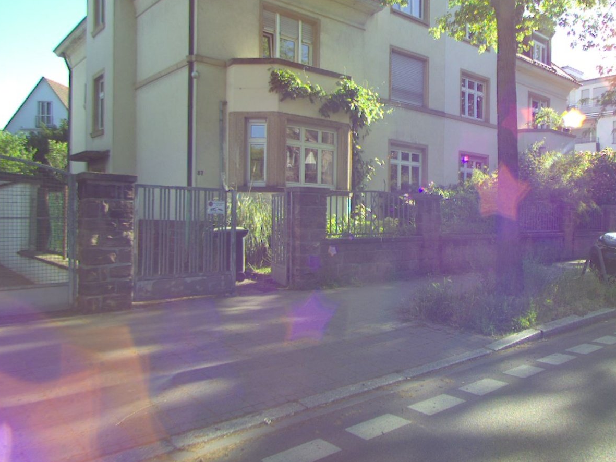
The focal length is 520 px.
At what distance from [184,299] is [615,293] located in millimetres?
7254

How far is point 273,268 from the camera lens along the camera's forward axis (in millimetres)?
10475

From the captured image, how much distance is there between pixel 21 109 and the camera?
2234 inches

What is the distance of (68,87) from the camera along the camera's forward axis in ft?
75.9

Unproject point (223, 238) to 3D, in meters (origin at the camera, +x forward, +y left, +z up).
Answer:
(8.64, 1.35, -0.11)

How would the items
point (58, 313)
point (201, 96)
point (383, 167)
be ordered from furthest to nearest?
1. point (383, 167)
2. point (201, 96)
3. point (58, 313)

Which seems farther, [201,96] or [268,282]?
[201,96]

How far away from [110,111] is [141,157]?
5.44 feet

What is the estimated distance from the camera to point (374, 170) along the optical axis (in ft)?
56.6

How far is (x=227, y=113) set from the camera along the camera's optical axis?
45.5 feet

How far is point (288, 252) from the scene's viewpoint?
9.49 m

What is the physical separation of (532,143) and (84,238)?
19.9m

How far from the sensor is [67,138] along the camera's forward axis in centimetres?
2325

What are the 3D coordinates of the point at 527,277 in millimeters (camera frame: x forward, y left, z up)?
(8152, -3585, -741)

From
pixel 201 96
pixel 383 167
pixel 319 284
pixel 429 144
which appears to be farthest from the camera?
pixel 429 144

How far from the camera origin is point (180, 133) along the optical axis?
14169 mm

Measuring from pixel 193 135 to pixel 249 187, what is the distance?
2009 millimetres

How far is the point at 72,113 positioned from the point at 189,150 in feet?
39.6

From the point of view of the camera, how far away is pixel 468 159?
20.5 metres

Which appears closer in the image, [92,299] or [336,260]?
[92,299]

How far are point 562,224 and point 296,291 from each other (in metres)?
10.3

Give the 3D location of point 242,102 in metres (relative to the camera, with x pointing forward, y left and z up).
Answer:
(13.56, 1.66, 3.18)

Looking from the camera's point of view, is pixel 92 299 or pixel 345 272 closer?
pixel 92 299
